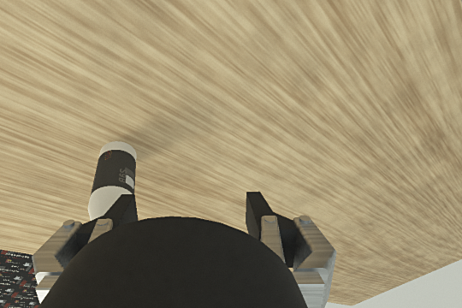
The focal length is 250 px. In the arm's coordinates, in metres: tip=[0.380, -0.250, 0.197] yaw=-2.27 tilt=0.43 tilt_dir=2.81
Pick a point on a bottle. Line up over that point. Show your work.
Bottle: pixel (112, 177)
Going straight down, the gripper lands at: (171, 87)
Error right in the picture ≈ -0.071 m
Error up in the picture ≈ -0.061 m
Picture right, in the arm's axes = (cos(yaw), sin(yaw)) = (cos(-2.27), sin(-2.27)) = (-0.644, -0.765)
Picture up, in the arm's axes = (-sin(yaw), cos(yaw)) = (0.765, -0.644)
Move = error right × picture right + error up × picture up = -0.071 × (-0.644, -0.765) + (-0.061) × (0.765, -0.644) = (-0.001, 0.094) m
Target = tip + move = (0.380, -0.250) + (-0.001, 0.094) = (0.379, -0.156) m
Distance to move = √((-0.001)² + 0.094²) = 0.094 m
Lined up before the move (within 0.02 m)? 0.094 ≥ 0.02, so no
